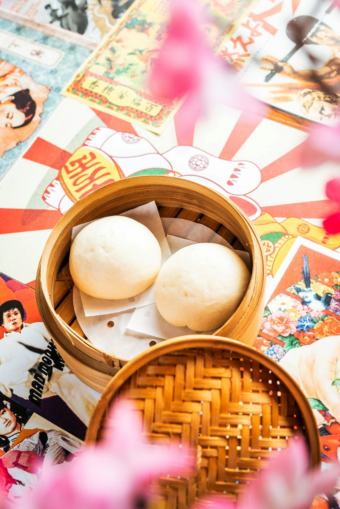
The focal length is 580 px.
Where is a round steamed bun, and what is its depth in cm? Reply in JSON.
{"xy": [201, 286], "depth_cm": 41.2}
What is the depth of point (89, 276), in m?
0.43
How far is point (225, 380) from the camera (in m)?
0.33
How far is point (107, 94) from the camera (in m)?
0.58
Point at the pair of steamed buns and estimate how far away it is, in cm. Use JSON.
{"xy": [177, 281], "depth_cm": 41.9}
